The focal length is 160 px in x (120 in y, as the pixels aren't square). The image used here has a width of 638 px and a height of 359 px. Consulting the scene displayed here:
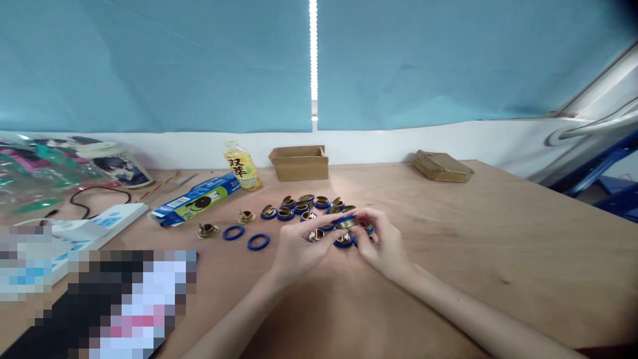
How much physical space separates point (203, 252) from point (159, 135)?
55.4cm

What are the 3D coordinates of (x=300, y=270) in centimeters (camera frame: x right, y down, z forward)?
(-3.2, 15.2, 19.3)

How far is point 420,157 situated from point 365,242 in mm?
506

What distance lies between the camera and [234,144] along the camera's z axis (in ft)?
1.336

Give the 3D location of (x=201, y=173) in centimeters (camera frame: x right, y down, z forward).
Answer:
(-48.6, -1.9, 60.9)

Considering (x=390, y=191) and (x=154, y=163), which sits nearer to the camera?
(x=390, y=191)

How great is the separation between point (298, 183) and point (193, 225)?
0.305m

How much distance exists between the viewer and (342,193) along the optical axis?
1.574 feet

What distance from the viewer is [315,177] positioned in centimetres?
54.3

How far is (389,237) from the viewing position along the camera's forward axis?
0.212 m

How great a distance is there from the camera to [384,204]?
0.428 metres

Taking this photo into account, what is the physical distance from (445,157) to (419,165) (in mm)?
95

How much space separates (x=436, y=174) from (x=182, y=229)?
73.6 cm

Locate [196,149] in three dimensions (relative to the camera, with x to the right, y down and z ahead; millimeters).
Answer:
(-506, -144, 609)

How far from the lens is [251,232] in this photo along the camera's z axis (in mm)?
354

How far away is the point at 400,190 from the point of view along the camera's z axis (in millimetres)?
486

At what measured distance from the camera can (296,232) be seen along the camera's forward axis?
0.203 meters

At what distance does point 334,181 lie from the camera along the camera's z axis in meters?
0.544

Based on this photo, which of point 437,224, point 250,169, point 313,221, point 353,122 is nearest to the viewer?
point 313,221

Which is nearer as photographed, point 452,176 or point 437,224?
point 437,224

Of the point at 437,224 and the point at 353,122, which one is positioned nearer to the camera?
the point at 437,224

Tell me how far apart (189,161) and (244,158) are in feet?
1.303

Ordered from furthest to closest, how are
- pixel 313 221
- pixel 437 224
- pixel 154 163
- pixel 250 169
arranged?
pixel 154 163
pixel 250 169
pixel 437 224
pixel 313 221
